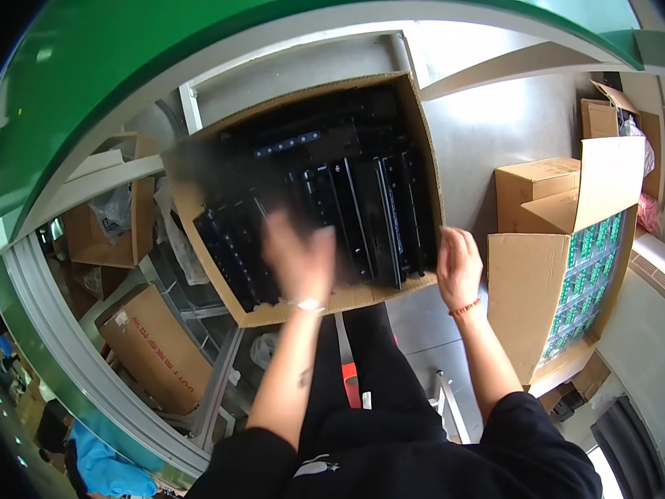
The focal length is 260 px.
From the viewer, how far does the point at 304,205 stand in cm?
49.3

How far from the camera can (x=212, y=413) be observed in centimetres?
51.9

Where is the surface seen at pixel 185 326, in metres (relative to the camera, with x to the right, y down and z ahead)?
(-0.629, 0.319, 0.917)

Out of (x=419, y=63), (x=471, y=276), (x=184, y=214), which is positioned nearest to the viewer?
(x=471, y=276)

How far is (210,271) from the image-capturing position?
1.574ft

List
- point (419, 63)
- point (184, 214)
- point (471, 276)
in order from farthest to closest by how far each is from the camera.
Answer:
point (419, 63)
point (184, 214)
point (471, 276)

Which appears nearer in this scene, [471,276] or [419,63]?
[471,276]

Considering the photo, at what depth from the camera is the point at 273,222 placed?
375 mm

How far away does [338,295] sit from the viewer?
54.8 cm

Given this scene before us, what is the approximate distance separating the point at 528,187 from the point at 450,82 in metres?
0.471

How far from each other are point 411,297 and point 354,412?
781 millimetres

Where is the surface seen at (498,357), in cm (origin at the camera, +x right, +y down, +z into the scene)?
(24.0, 15.8, 29.0)

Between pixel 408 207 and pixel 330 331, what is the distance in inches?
18.01

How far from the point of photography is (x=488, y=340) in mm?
305

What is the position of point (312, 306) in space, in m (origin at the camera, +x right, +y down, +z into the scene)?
(-0.027, 0.076, 0.338)

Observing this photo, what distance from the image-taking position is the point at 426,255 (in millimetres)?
482

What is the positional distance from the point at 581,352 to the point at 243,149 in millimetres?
1575

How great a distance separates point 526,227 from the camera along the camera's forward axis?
683 millimetres

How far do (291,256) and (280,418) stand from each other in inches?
8.89

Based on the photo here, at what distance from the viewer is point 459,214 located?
932 millimetres

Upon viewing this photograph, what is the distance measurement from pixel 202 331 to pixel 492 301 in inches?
48.16
